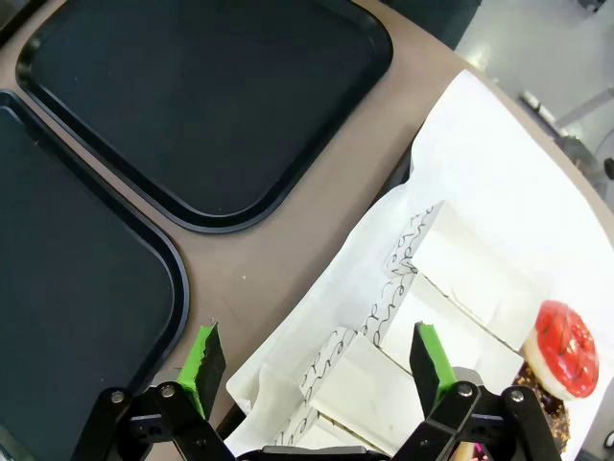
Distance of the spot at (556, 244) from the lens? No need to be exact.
10in
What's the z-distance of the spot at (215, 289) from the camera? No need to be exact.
10in
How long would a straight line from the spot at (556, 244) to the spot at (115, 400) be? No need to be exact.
13in
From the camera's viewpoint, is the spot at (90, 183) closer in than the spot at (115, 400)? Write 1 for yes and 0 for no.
0
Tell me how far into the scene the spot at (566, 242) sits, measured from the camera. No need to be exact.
10in
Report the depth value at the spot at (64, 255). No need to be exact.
9in
